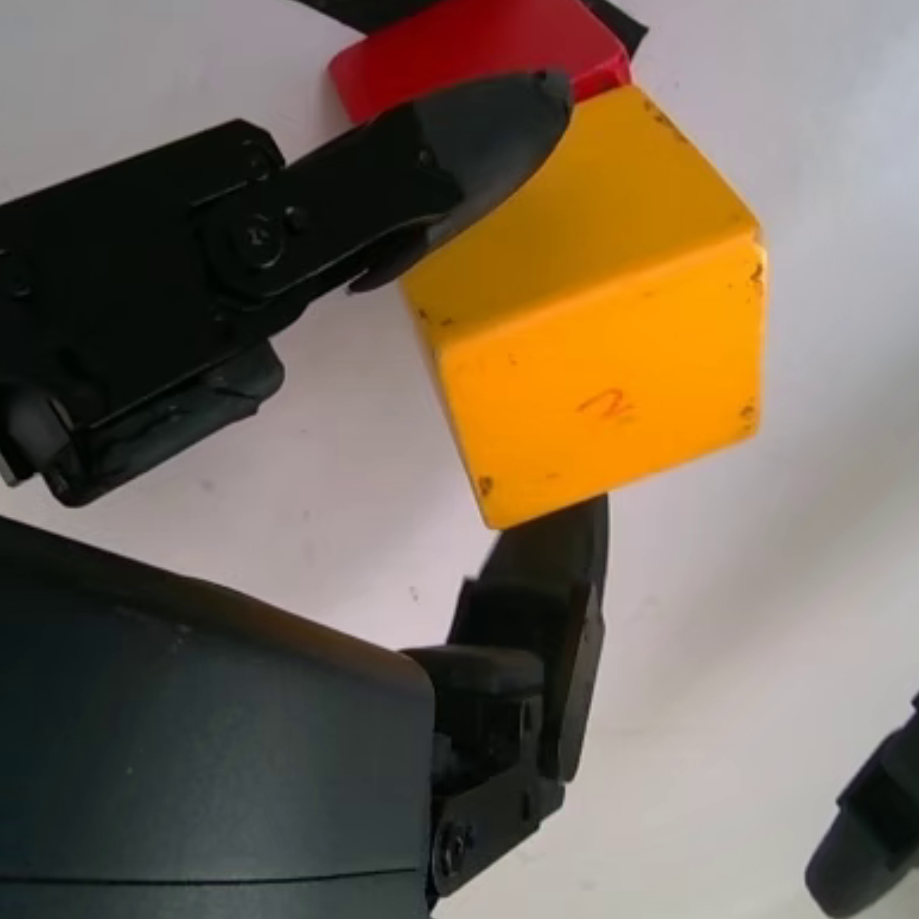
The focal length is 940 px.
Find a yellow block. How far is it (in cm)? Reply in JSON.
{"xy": [592, 321], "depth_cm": 13.0}
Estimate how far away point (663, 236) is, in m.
0.129
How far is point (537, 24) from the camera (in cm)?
17.0
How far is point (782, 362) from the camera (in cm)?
29.0
